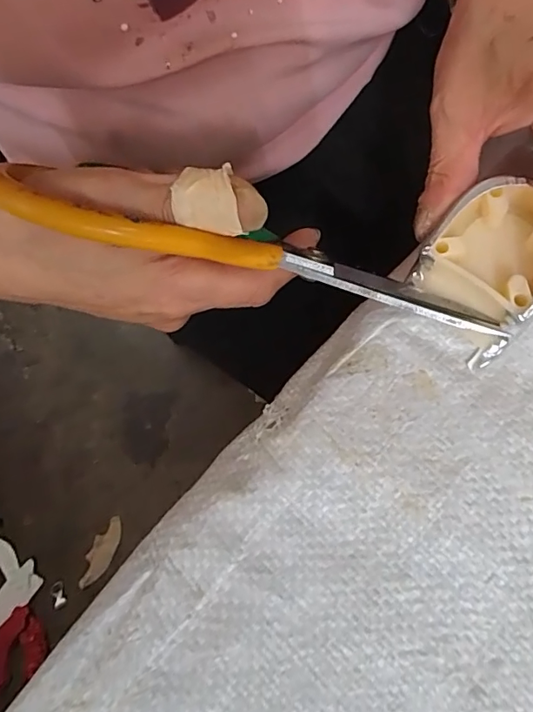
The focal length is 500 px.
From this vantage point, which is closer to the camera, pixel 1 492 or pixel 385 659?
pixel 385 659

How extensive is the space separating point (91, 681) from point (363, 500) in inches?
4.05

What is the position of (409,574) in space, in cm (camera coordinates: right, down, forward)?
(4.9, 7.0, 17.3)

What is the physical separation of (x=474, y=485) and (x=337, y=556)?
52 millimetres

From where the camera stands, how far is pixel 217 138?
236mm

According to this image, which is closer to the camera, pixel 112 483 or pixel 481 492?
pixel 481 492

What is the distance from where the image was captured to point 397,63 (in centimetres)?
29.0

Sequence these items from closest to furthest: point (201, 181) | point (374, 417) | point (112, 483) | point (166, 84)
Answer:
point (201, 181) < point (374, 417) < point (166, 84) < point (112, 483)

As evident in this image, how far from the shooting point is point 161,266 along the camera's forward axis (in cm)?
18.3

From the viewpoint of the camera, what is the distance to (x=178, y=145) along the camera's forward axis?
240mm

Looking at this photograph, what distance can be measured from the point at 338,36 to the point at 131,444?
2.727 feet

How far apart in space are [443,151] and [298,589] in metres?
0.165

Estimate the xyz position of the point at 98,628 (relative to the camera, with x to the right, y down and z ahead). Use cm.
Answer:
(-5.4, 8.9, 19.1)

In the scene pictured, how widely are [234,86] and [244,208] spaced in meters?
0.099

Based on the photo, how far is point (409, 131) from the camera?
305 mm

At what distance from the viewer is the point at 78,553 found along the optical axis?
91.1cm

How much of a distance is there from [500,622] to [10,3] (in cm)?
25.4

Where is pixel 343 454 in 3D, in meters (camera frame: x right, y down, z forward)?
(0.028, 0.034, 0.183)

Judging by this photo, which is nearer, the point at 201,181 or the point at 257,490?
the point at 201,181

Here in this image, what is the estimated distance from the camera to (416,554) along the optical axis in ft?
0.569

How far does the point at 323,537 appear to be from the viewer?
0.589ft

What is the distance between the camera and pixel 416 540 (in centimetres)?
17.4

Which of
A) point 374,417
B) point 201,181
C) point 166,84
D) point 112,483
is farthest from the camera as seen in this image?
point 112,483
